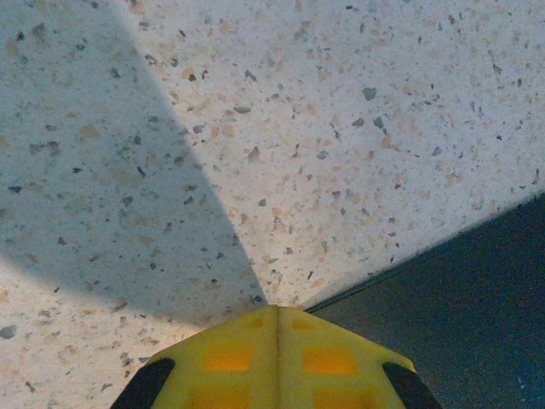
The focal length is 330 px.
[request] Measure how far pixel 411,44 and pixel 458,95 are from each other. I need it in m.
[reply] 0.023 m
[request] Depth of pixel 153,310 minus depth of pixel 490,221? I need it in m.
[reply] -0.027 m
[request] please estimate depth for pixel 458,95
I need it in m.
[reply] 0.103 m
